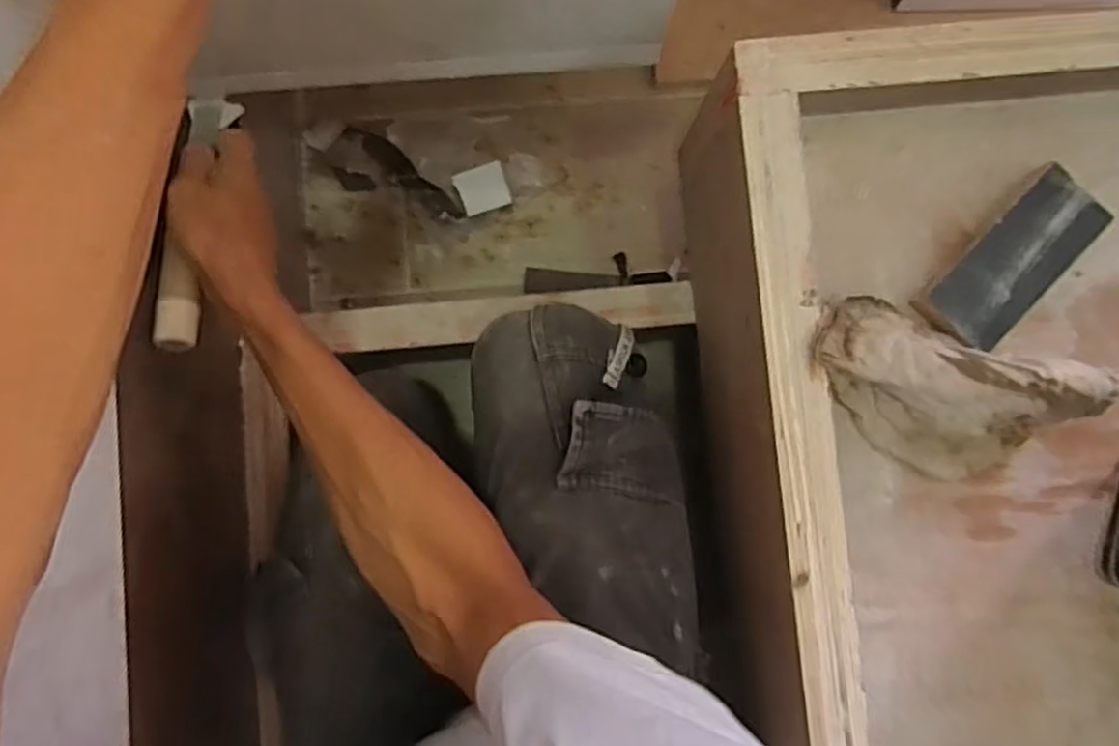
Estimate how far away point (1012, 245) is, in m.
0.458
